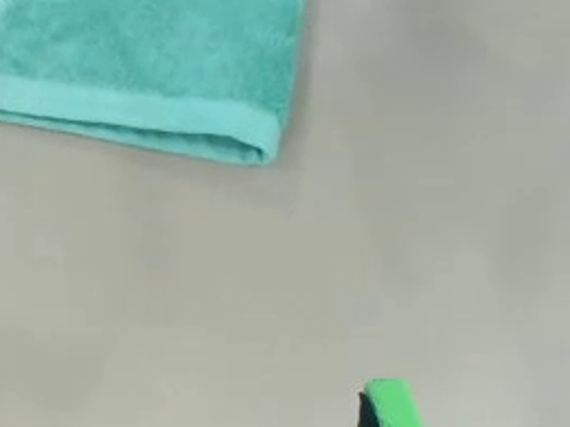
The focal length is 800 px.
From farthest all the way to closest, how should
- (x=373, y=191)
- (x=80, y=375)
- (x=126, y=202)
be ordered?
(x=373, y=191), (x=126, y=202), (x=80, y=375)

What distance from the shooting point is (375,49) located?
16.85 inches

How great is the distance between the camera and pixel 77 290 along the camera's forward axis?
35.7 cm

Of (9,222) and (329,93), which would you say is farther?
(329,93)

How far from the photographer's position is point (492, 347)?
1.304 feet

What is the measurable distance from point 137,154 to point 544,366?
9.35 inches

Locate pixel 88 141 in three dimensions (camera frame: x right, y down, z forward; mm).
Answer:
(-95, -35, 377)

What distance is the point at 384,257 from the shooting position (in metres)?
0.397

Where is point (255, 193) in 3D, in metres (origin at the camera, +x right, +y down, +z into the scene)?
(-0.014, -0.010, 0.390)

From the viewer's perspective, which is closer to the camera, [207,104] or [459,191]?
[207,104]

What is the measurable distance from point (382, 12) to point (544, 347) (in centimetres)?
20.2

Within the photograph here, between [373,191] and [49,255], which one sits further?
[373,191]

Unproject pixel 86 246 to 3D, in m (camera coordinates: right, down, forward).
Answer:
(-0.092, 0.016, 0.363)

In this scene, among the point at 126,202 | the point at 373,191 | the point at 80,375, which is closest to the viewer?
the point at 80,375

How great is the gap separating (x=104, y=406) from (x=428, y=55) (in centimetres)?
25.4

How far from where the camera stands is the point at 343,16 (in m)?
0.429

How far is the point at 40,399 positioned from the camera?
0.339 meters

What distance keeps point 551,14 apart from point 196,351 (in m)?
0.296

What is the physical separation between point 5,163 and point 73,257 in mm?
57

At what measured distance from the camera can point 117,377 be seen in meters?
0.351

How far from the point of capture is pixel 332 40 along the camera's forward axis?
42.3 centimetres

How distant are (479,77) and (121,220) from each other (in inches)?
8.46

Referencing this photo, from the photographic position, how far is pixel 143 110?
38.0cm
